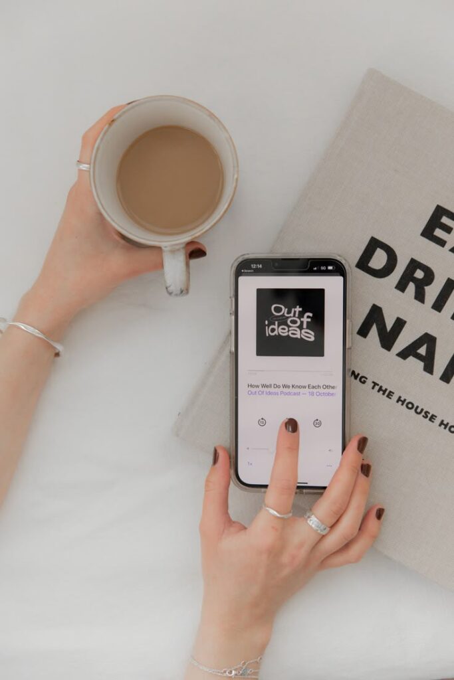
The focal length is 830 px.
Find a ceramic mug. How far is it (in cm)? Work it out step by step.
Position in the image: (121, 143)
Edges: (155, 96), (169, 293)
Size in pixels = sqrt((169 - 155)^2 + (293 - 96)^2) = 197 px
True size ≈ 11.1 cm
Distance from the camera = focal length * true size / size in pixels = 830 * 11.1 / 197 = 46.8 cm
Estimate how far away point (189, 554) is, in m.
0.567
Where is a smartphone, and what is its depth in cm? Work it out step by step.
Position in the image: (289, 364)
Edges: (293, 254), (297, 489)
Size in pixels = sqrt((297 - 293)^2 + (489 - 254)^2) = 235 px
True size ≈ 15.2 cm
Distance from the camera = focal length * true size / size in pixels = 830 * 15.2 / 235 = 53.7 cm
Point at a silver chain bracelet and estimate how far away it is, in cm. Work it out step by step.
Position in the image: (233, 670)
Edges: (193, 665), (259, 669)
Size in pixels = sqrt((259 - 193)^2 + (669 - 665)^2) = 66 px
True size ≈ 4.3 cm
Distance from the camera = focal length * true size / size in pixels = 830 * 4.3 / 66 = 54.1 cm
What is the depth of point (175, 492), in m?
0.566
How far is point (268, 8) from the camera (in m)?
0.549
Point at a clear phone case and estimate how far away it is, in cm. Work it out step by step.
Position in the image: (232, 350)
Edges: (256, 489), (300, 253)
Size in pixels = sqrt((300 - 256)^2 + (489 - 253)^2) = 240 px
True size ≈ 15.5 cm
Distance from the camera = focal length * true size / size in pixels = 830 * 15.5 / 240 = 53.6 cm
